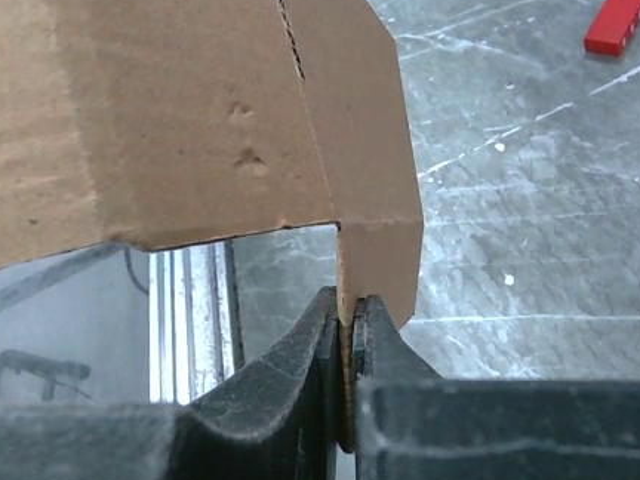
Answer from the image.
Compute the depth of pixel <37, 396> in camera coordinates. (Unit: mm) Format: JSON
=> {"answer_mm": 610}
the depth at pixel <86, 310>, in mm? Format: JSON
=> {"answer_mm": 627}
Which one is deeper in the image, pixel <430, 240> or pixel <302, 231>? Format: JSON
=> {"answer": "pixel <302, 231>"}
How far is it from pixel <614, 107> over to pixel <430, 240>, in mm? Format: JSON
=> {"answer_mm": 167}
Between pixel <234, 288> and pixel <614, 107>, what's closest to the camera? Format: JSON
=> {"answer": "pixel <614, 107>"}
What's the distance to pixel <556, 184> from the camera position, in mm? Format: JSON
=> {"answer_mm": 406}
